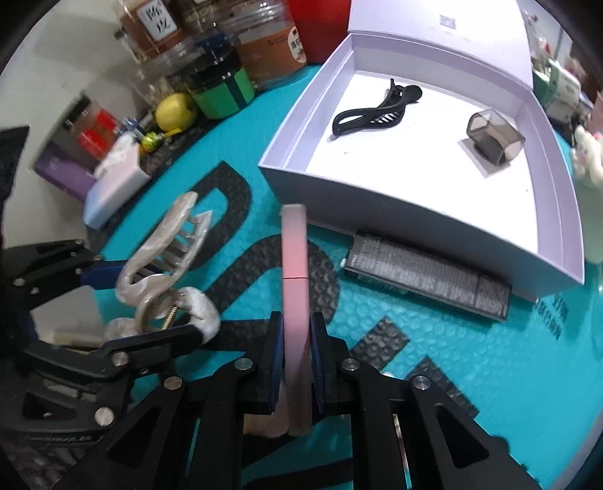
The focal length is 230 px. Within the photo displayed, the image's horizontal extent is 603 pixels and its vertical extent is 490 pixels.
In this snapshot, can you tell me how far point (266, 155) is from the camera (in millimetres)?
120

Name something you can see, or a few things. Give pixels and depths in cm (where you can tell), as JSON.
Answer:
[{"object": "flat black printed box", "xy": [430, 275], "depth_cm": 11.7}, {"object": "open lavender box", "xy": [286, 173], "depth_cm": 11.5}, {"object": "small smoky clear case", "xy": [494, 132]}, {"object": "black hair clip", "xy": [373, 109], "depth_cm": 15.7}, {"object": "pink tube", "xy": [294, 271], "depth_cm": 11.7}, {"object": "teal mat", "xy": [471, 377], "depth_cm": 10.6}]

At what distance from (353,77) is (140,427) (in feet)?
1.061

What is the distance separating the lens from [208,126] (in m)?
0.237

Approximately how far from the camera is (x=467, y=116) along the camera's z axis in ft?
0.520

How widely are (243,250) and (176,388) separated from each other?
0.390 feet

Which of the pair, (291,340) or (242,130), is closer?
(291,340)

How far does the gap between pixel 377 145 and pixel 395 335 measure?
5.78 inches

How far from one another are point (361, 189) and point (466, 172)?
0.124m

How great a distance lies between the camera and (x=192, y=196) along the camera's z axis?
12.3 centimetres

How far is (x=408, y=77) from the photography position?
18.5cm

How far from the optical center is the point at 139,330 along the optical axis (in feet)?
0.304

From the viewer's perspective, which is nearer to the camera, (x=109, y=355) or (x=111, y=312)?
(x=109, y=355)

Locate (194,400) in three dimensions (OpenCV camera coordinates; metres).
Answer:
(-0.034, 0.047, 0.061)

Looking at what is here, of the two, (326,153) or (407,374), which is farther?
(326,153)

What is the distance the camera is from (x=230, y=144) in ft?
0.692

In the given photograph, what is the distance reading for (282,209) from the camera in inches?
4.96

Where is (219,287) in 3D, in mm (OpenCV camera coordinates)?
(-58, 22, 165)
